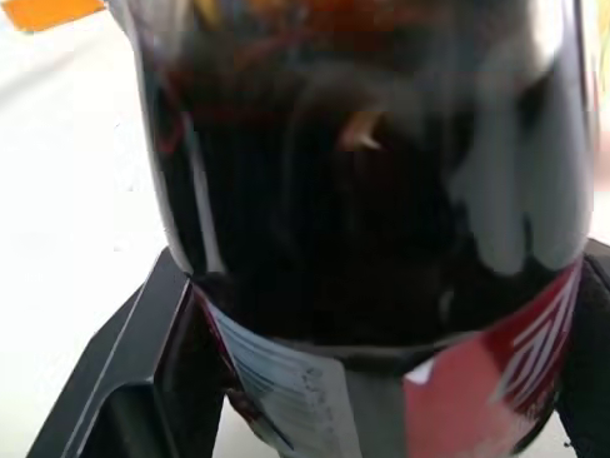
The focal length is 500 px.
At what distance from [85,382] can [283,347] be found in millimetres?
25

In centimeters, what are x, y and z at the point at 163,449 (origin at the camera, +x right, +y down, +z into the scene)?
(-1.8, 2.7, 6.2)

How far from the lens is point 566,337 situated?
65 millimetres

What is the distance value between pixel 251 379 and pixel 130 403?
1.5 centimetres

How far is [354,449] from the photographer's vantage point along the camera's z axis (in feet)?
0.202

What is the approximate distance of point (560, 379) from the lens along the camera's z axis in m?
0.070

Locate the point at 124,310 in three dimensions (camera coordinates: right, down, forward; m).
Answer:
(-0.025, 0.011, 0.070)

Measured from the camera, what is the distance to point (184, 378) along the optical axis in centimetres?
6.4

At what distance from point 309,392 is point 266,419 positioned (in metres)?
0.011

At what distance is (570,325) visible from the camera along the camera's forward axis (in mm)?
71

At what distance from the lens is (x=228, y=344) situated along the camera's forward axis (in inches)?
2.46

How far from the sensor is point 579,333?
0.069 m

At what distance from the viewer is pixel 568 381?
0.071m

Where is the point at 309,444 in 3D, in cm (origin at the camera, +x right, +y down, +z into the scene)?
(0.1, 2.8, 6.4)

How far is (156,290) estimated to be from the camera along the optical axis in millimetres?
70

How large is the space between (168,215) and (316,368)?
25 millimetres
